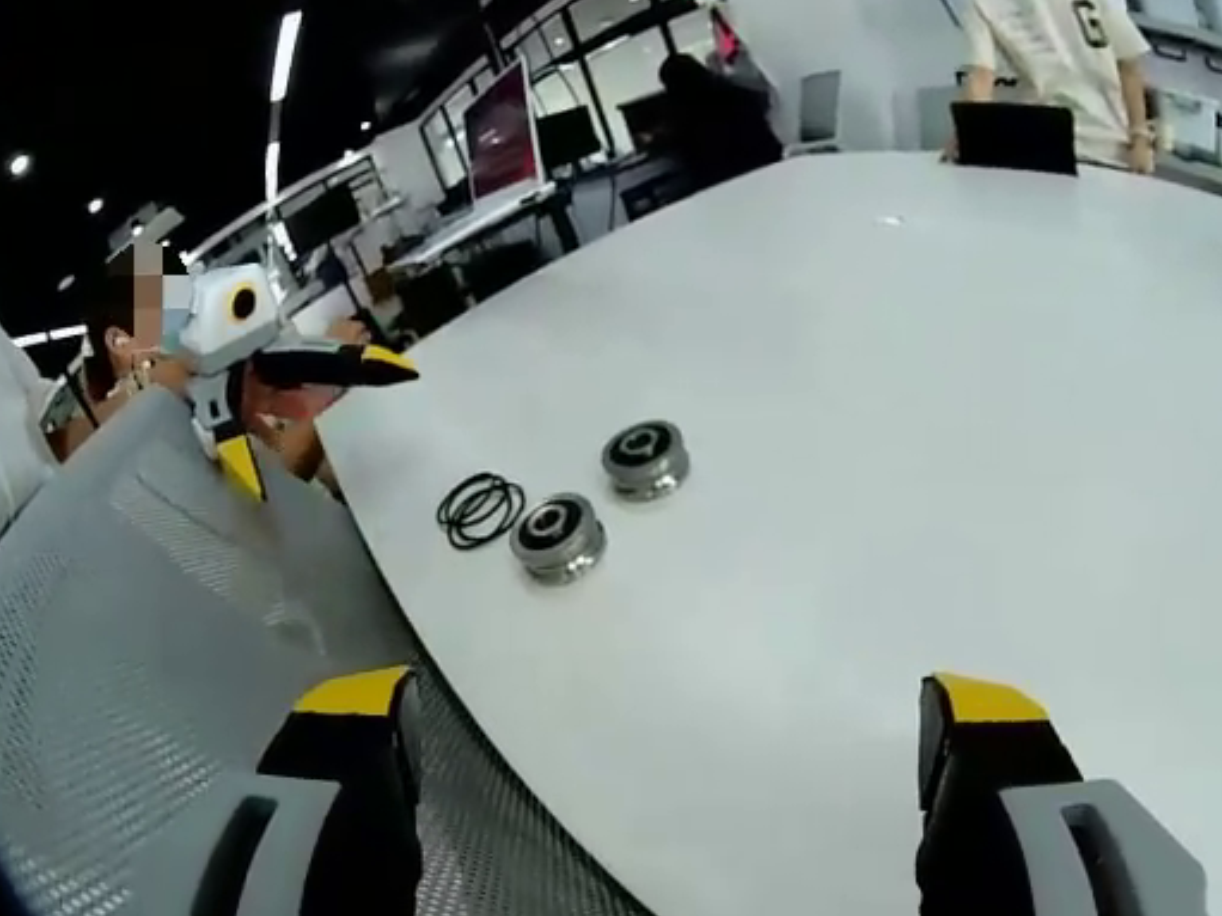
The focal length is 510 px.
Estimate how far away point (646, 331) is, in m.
0.408
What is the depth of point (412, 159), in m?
4.297
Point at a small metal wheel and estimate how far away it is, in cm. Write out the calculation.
Location: (644, 458)
Endpoints: (608, 473), (685, 448)
Size in the image = sqrt((685 - 608)**2 + (473 - 448)**2) = 81 px
Actual size ~ 3.8 cm
Depth = focal length * actual size / size in the image = 510 * 3.8 / 81 = 23.9 cm
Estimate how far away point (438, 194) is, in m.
4.593
